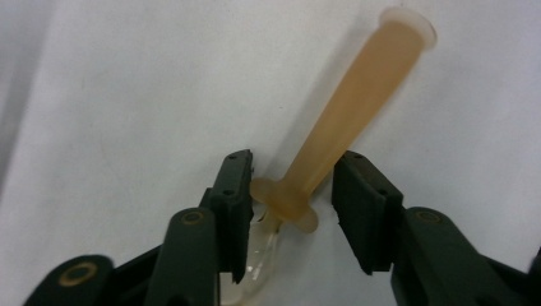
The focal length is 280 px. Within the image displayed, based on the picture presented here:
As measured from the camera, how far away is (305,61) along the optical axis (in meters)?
0.105

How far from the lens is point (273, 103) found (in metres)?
0.106

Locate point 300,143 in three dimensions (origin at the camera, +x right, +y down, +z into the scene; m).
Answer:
(0.012, -0.004, 0.107)

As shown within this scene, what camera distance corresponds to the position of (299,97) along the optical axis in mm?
106

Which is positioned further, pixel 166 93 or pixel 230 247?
pixel 166 93

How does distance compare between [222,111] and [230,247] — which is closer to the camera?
[230,247]

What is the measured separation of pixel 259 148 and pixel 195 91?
0.108 ft

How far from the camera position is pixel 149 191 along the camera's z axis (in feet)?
0.358

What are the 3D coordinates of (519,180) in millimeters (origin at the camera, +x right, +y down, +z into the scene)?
(98, 11, 108)

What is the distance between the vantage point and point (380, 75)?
0.327 feet

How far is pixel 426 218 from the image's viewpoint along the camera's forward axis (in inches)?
2.61

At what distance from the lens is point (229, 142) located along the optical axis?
0.107 meters

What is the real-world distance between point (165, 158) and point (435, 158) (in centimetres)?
10.6

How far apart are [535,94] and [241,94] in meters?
0.112

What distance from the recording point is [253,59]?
0.344 ft

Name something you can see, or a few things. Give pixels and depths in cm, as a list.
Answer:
- amber plastic baby spoon [345, 121]: 9.0 cm

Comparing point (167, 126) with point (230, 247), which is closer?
point (230, 247)
